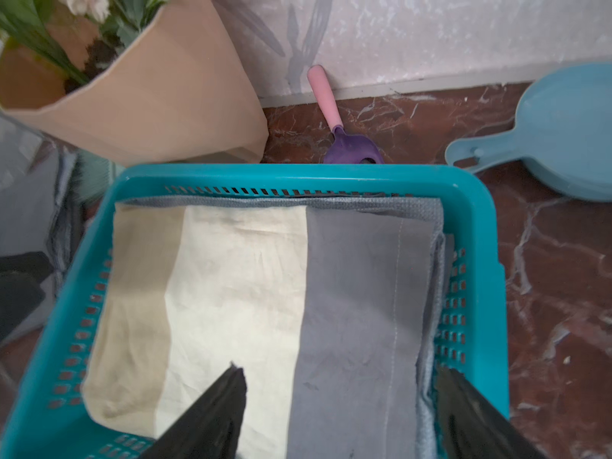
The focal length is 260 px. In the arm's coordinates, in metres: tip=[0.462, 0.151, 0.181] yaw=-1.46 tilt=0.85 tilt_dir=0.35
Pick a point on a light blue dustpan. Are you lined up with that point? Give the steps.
Light blue dustpan: pixel (585, 135)
Spot straight below the gripper: (381, 355)
Error right in the picture ≈ 0.204 m
Error up in the picture ≈ 0.189 m
Picture right, in the arm's axes = (cos(yaw), sin(yaw)) = (cos(-1.46), sin(-1.46)) = (0.111, -0.994)
Picture up, in the arm's axes = (-sin(yaw), cos(yaw)) = (0.994, 0.111)
Move = error right × picture right + error up × picture up = 0.204 × (0.111, -0.994) + 0.189 × (0.994, 0.111) = (0.211, -0.182) m
Goal = tip + move = (0.462, 0.151) + (0.211, -0.182) = (0.673, -0.031) m
Length of the move = √(0.211² + (-0.182)²) = 0.279 m
Lined up (within 0.02 m)? 0.279 ≥ 0.02, so no
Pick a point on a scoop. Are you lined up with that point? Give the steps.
Scoop: pixel (327, 103)
Spot straight below the gripper: (381, 355)
Error right in the picture ≈ -0.064 m
Error up in the picture ≈ 0.282 m
Picture right, in the arm's axes = (cos(yaw), sin(yaw)) = (cos(-1.46), sin(-1.46)) = (0.111, -0.994)
Picture up, in the arm's axes = (-sin(yaw), cos(yaw)) = (0.994, 0.111)
Move = error right × picture right + error up × picture up = -0.064 × (0.111, -0.994) + 0.282 × (0.994, 0.111) = (0.273, 0.095) m
Goal = tip + move = (0.462, 0.151) + (0.273, 0.095) = (0.735, 0.246) m
Length of the move = √(0.273² + 0.095²) = 0.289 m
Lined up (within 0.02 m)? 0.289 ≥ 0.02, so no
